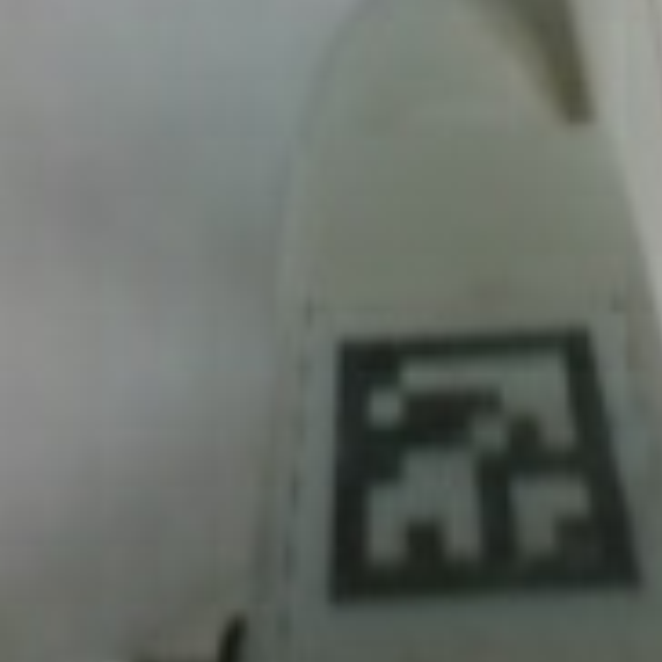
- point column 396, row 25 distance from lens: 5.0 in.
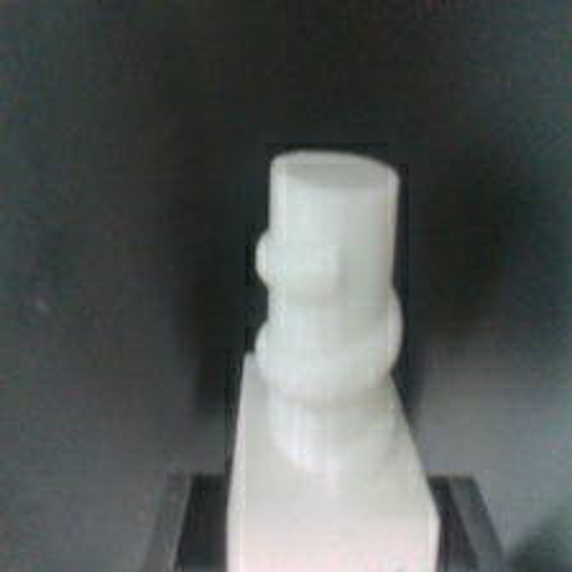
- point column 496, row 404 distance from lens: 3.6 in.
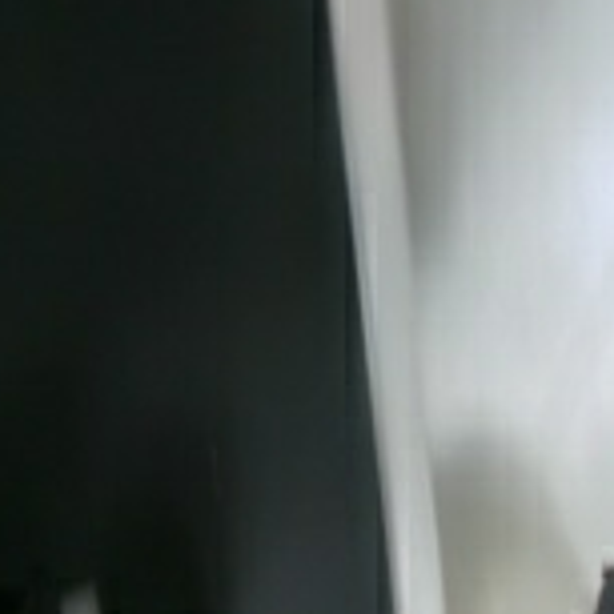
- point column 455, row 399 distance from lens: 5.4 in.
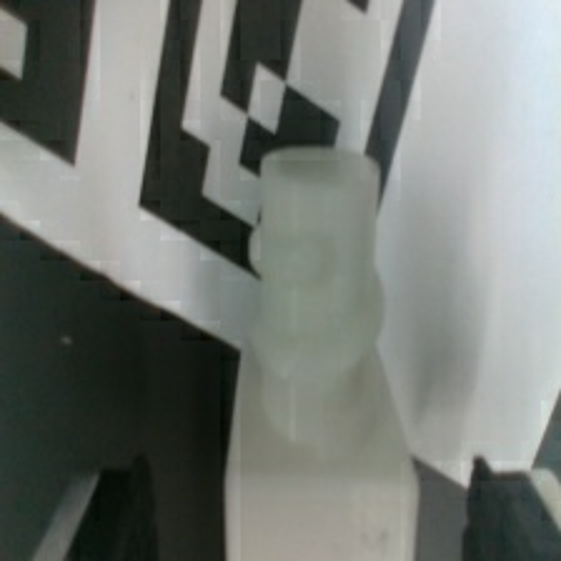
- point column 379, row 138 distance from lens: 3.3 in.
